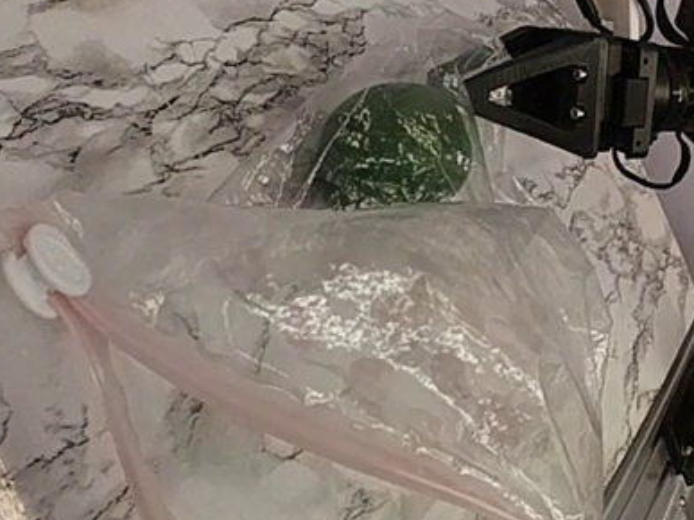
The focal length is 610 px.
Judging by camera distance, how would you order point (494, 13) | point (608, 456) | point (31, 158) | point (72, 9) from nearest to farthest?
point (31, 158), point (72, 9), point (608, 456), point (494, 13)

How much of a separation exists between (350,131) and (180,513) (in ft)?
0.55

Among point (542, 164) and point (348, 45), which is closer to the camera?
point (348, 45)

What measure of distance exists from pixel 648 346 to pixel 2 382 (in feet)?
1.62

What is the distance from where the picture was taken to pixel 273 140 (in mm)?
282

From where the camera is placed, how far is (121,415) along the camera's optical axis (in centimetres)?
19.1

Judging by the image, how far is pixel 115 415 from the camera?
0.621ft

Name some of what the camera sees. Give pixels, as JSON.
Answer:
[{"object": "white zip slider", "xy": [51, 262]}]

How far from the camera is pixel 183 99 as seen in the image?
0.26 meters

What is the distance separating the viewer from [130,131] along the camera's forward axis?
0.766 feet

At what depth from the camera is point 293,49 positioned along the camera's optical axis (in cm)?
31.4

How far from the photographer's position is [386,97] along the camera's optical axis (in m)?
0.27

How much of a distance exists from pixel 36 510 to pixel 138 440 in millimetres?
44

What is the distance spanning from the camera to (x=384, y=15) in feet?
1.26

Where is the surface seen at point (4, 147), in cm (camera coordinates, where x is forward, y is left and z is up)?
(19.6, 12.6, 4.1)

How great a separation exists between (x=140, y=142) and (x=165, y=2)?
82mm

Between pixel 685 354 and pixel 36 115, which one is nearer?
pixel 36 115

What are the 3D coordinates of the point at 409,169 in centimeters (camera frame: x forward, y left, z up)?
(25.9, -2.7, 3.9)
